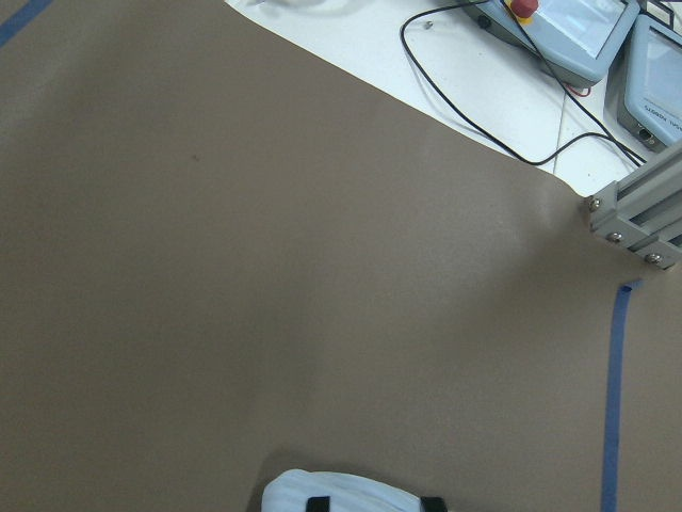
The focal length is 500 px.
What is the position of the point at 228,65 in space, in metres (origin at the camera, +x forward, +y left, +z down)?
(0.306, 0.070, -0.119)

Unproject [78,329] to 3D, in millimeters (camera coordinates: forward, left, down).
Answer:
(217, 115, 31)

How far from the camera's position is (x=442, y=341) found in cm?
27.2

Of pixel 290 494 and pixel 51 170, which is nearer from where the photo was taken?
pixel 290 494

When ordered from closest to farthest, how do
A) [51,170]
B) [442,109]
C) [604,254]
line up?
[51,170] → [604,254] → [442,109]

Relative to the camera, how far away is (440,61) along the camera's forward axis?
1.764 feet

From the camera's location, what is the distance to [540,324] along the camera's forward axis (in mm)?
298

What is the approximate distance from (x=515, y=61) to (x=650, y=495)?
1.565ft

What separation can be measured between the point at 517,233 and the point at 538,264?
0.079 ft

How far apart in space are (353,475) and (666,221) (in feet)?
0.819

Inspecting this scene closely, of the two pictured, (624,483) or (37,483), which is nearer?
(37,483)

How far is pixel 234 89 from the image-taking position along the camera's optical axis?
0.984 feet

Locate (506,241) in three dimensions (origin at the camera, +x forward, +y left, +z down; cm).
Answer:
(31.8, -10.6, -1.1)

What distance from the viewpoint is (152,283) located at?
23.5 cm

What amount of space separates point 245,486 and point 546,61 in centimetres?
55.4

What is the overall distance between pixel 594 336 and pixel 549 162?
270mm

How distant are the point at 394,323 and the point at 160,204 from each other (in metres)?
0.137

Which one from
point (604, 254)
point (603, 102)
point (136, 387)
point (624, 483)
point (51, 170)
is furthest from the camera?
point (603, 102)

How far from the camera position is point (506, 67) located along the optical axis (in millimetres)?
570

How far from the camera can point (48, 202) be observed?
23.6 cm

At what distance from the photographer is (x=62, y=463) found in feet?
0.636

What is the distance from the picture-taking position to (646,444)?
0.937ft

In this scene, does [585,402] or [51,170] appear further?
[585,402]
